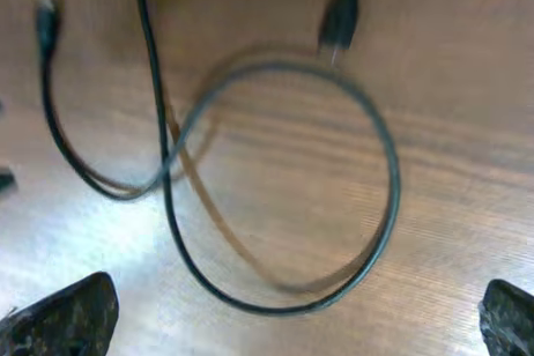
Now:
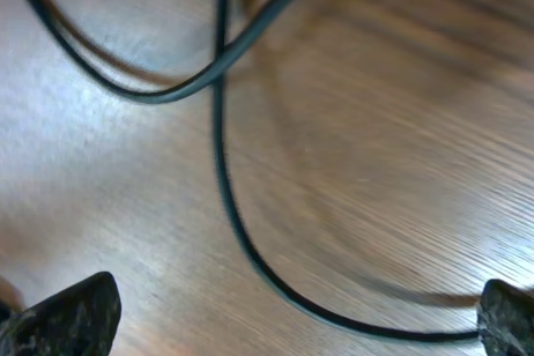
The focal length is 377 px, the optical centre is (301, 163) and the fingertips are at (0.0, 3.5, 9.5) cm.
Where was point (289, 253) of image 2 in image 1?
[226, 277]
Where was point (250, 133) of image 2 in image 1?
[188, 206]
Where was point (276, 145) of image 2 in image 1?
[202, 208]
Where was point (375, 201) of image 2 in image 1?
[263, 229]
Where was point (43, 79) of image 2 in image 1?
[76, 205]
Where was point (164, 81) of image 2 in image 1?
[141, 187]
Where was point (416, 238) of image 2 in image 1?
[291, 247]
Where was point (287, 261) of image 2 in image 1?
[227, 285]
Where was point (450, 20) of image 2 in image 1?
[281, 127]
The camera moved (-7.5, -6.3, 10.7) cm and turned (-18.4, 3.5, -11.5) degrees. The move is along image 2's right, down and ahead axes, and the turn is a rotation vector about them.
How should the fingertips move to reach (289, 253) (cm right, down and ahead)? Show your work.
In image 1: (226, 277)
Lens distortion: small
Corrected for the turn = (226, 277) rotated by (18.4, -3.5, 11.5) degrees = (196, 135)
Disparity in y = 135 - 253 = -118 px
Pixels from centre = 135 - 163 = -28 px
Depth = (focal length * move down - pixels from centre * move ahead) / disparity = (377 * (-6.3) - (-28) * 10.7) / (-118) = (-2375.1 - (-299.6)) / (-118) = -2075.5 / (-118) = 17.6 cm
Right of the camera = (x - centre x) * depth / focal length = (289 - 301) * 17.6 / 377 = -0.6 cm
Down from the camera = (y - centre y) * depth / focal length = (253 - 163) * 17.6 / 377 = 4.2 cm
Offset = (right, down, depth) - fingertips = (-0.6, 4.2, 17.6) - (0.0, 3.5, 9.5) = (-0.6, 0.7, 8.1) cm
Is that point where the fingertips would close? no
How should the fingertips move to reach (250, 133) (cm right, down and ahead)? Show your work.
In image 1: (188, 206)
Lens distortion: small
Corrected for the turn = (188, 206) rotated by (18.4, -3.5, 11.5) degrees = (165, 57)
Disparity in x = 165 - 250 = -85 px
Pixels from centre = 165 - 301 = -136 px
Depth = (focal length * move right - pixels from centre * move ahead) / disparity = (377 * (-7.5) - (-136) * 10.7) / (-85) = (-2827.5 - (-1455.2)) / (-85) = -1372.3 / (-85) = 16.1 cm
Right of the camera = (x - centre x) * depth / focal length = (250 - 301) * 16.1 / 377 = -2.2 cm
Down from the camera = (y - centre y) * depth / focal length = (133 - 163) * 16.1 / 377 = -1.3 cm
Offset = (right, down, depth) - fingertips = (-2.2, -1.3, 16.1) - (0.0, 3.5, 9.5) = (-2.2, -4.8, 6.6) cm
Is that point where the fingertips would close? no
